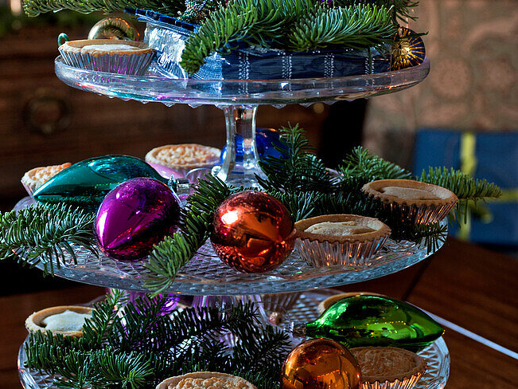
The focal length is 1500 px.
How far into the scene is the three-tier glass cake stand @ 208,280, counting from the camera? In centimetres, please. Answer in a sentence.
In camera coordinates, the three-tier glass cake stand @ 208,280 has a depth of 101.3 cm.
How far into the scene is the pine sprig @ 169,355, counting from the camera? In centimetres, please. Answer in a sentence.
In camera coordinates, the pine sprig @ 169,355 has a depth of 111.9 cm.
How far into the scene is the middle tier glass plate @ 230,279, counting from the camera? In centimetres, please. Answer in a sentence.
In camera coordinates, the middle tier glass plate @ 230,279 has a depth of 101.6 cm.
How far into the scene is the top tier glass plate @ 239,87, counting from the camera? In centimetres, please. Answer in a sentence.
In camera coordinates, the top tier glass plate @ 239,87 has a depth of 101.3 cm.
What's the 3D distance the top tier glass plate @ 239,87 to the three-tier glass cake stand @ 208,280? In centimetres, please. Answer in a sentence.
In the real scene, the top tier glass plate @ 239,87 and the three-tier glass cake stand @ 208,280 are separated by 13.2 cm, point to point.
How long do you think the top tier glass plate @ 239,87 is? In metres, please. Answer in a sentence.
The object referred to as the top tier glass plate @ 239,87 is roughly 0.245 m long.
